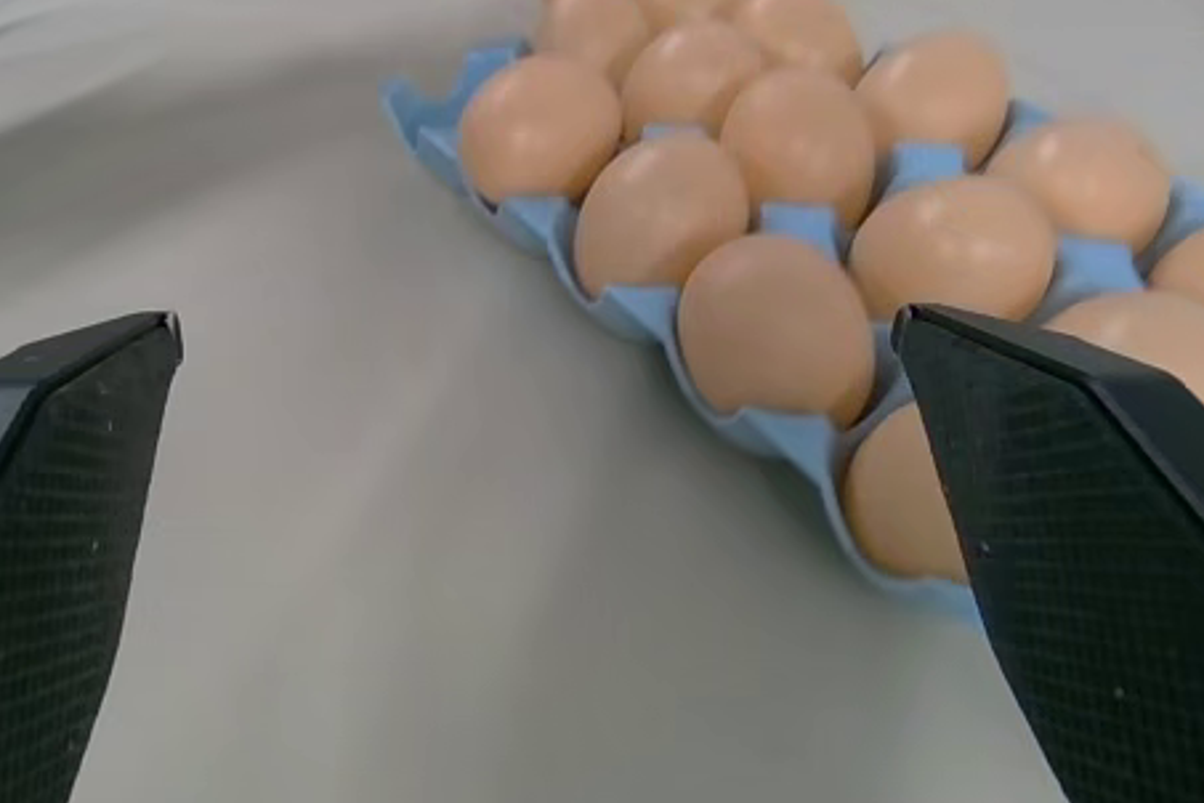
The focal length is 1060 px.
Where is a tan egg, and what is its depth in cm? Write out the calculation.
Pixel: (774, 333)
Edges: (677, 314), (870, 339)
Size in pixels = sqrt((870 - 677)^2 + (339 - 314)^2) = 195 px
Physical size: about 4.3 cm
Depth = focal length * physical size / size in pixels = 1060 * 4.3 / 195 = 23.4 cm
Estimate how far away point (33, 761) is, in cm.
6.9
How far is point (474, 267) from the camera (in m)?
0.32
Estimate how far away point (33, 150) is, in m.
0.40
